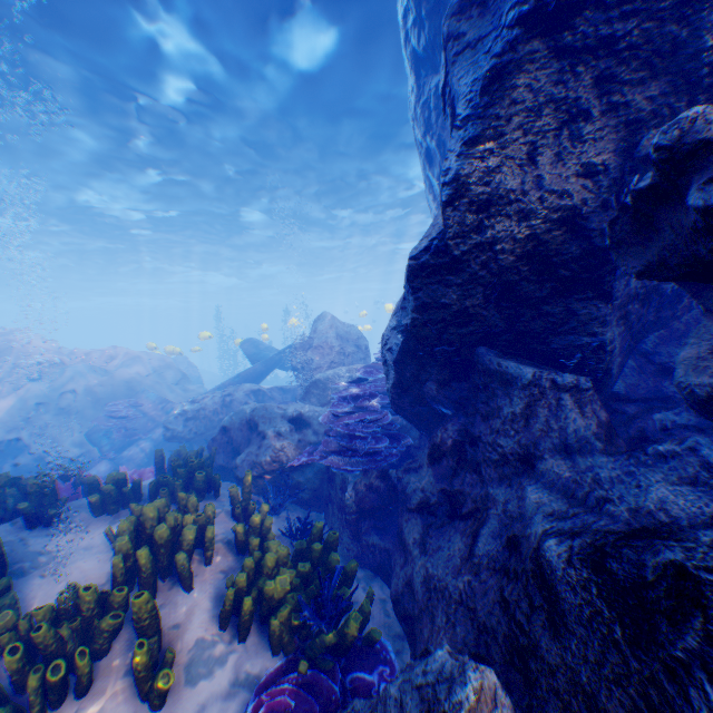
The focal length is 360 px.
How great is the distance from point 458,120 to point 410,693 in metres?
4.35

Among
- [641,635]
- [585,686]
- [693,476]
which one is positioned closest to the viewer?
[641,635]

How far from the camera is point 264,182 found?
748 inches

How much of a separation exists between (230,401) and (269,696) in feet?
33.8

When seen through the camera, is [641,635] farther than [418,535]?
No

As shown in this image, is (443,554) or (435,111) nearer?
(443,554)

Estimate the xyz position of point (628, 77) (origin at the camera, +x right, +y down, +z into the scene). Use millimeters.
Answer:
(2155, -2208, 2820)

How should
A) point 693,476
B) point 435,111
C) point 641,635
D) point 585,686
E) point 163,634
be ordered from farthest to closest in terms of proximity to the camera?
point 435,111 > point 163,634 > point 693,476 > point 585,686 > point 641,635

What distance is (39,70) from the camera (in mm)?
10758

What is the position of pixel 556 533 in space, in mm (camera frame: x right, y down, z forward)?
(1356, 1198, 2418)

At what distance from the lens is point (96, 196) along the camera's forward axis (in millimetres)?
19578

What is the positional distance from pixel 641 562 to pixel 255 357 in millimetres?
16640

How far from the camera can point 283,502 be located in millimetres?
5766

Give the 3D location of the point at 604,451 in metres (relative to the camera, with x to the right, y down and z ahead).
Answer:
(2.21, 0.85, 3.18)

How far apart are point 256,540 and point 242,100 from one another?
1430 cm

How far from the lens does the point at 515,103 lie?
2992mm

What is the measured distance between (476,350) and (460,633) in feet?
9.15

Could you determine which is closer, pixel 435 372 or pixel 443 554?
pixel 443 554

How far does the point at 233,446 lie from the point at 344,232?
2410cm

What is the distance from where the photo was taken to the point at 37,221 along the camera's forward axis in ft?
74.1

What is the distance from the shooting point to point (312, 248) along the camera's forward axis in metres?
33.3

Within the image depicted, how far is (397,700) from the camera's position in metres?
2.20

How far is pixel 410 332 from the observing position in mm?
4258
